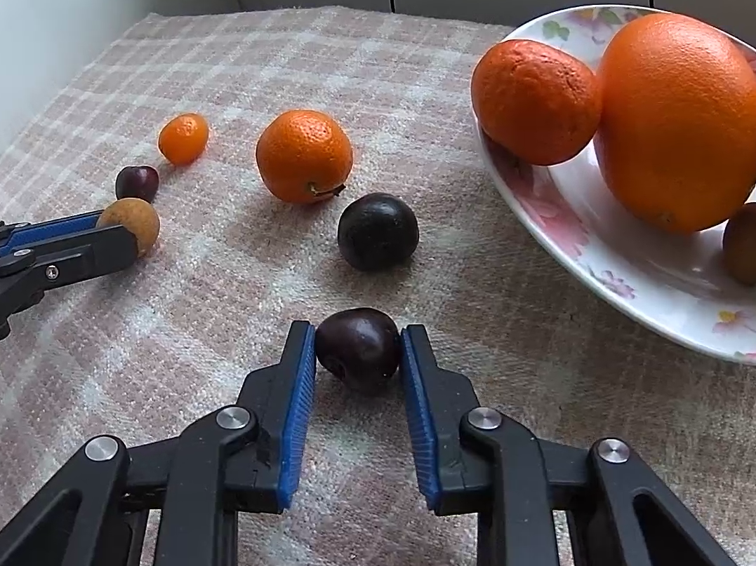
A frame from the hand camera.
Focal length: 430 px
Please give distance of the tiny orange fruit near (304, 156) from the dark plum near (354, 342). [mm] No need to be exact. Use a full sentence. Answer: Between the tiny orange fruit near (304, 156) and the dark plum near (354, 342), the distance is 71 mm.
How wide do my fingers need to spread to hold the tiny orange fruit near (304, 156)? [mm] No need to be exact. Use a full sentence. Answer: The width across the tiny orange fruit near (304, 156) works out to 37 mm.
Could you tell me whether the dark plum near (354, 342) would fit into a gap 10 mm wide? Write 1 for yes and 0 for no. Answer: 0
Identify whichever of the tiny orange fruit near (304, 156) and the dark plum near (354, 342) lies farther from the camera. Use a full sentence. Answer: Comparing how far the tiny orange fruit near (304, 156) and the dark plum near (354, 342) are from the camera, the farther is the tiny orange fruit.
